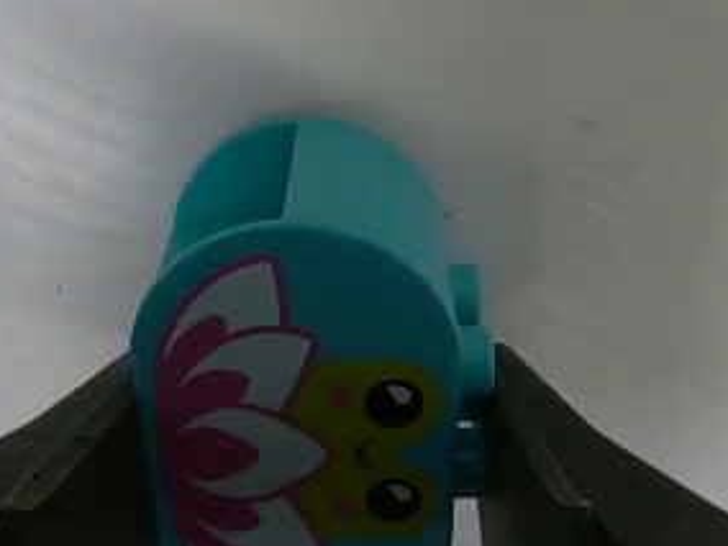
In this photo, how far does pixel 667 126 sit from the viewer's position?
138 mm

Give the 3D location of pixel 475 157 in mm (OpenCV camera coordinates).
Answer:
(15, -16, 140)

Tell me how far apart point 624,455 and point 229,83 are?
0.070 m

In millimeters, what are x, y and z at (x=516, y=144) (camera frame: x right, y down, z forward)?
(21, -18, 139)

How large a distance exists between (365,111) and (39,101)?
1.74 inches

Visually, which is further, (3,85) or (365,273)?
(3,85)

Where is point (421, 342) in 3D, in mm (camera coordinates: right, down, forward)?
(6, 8, 113)

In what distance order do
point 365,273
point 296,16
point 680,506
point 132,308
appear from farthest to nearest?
point 132,308 → point 296,16 → point 365,273 → point 680,506

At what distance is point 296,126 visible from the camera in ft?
0.438

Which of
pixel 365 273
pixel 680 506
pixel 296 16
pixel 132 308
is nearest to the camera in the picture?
pixel 680 506

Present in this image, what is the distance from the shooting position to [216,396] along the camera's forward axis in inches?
4.61

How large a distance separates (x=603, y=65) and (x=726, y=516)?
68 mm

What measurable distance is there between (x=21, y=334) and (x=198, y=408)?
49mm

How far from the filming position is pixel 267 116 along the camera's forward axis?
13.7cm

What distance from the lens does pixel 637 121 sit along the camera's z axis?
0.137 m

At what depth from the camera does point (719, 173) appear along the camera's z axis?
0.141 meters

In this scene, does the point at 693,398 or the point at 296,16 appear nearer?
the point at 296,16

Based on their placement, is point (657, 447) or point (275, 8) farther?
point (657, 447)

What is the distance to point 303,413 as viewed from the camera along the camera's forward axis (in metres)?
0.118

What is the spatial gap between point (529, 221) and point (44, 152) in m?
0.069

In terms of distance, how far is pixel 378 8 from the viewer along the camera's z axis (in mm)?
130

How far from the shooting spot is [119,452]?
112mm

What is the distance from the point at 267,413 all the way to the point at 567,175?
0.055m
